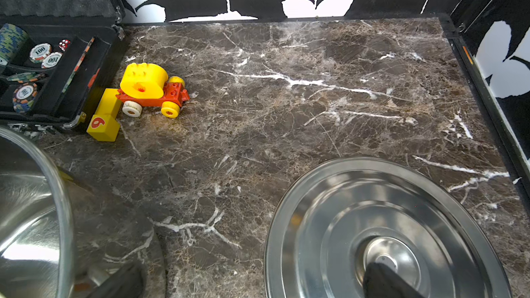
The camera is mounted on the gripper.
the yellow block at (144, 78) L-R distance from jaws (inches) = left: 6.2
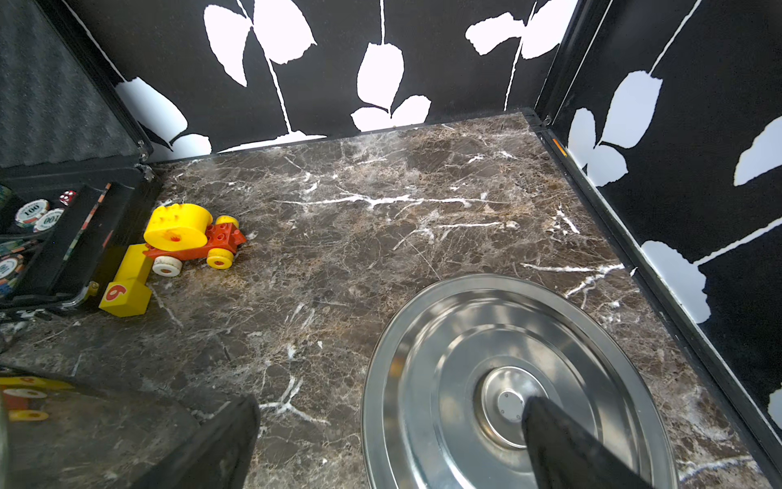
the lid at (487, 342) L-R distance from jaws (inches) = right: 3.8
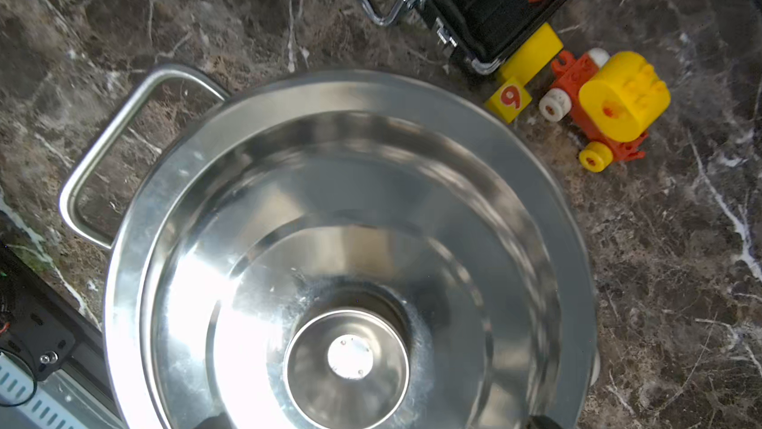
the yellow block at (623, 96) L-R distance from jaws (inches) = right: 7.9
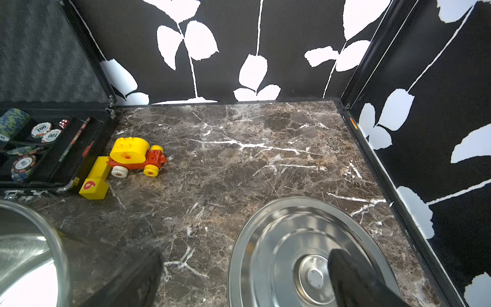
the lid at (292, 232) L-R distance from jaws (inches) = right: 3.3
